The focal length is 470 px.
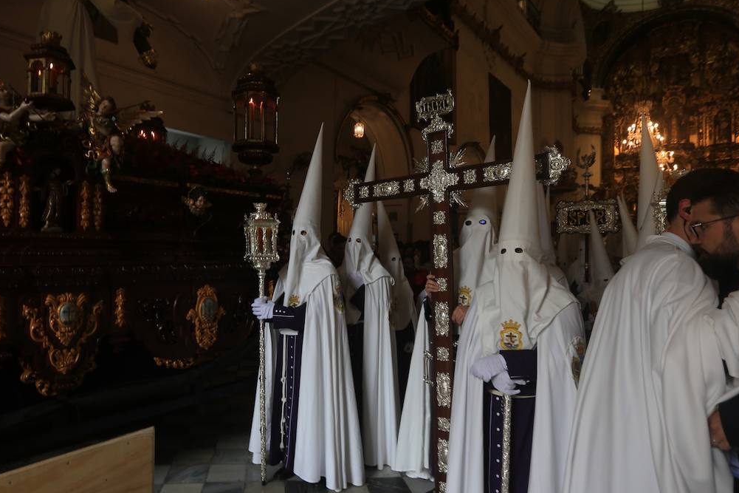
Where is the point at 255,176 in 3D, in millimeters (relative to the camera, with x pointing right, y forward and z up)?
(-1226, 4930, 748)

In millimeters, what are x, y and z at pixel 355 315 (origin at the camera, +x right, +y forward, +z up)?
(-147, 4437, -659)

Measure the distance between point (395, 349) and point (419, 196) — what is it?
1597mm

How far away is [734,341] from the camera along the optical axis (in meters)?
1.60

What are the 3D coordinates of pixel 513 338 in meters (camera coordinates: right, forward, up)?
(0.72, 2.48, -0.47)

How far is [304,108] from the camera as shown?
9287 millimetres

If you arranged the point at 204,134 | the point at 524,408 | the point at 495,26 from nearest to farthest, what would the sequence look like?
the point at 524,408, the point at 204,134, the point at 495,26

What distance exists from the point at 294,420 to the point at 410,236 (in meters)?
7.92

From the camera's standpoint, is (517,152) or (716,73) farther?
(716,73)

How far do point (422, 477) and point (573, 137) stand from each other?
63.9 feet

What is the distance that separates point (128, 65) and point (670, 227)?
687 cm

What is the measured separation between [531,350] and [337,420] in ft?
5.89

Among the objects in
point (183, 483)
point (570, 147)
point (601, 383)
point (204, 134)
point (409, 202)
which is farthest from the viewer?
point (570, 147)

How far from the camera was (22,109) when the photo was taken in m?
2.73

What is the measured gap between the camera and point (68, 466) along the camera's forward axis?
188 cm

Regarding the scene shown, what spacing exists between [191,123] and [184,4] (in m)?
1.68

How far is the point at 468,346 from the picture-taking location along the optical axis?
273 cm

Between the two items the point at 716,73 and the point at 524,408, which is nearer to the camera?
the point at 524,408

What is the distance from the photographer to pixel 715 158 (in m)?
21.2

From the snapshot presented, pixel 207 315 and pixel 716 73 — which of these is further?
pixel 716 73

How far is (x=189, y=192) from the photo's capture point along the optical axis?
13.5 feet

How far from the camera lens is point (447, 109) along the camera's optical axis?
3.39m

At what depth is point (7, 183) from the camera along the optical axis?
2926 mm
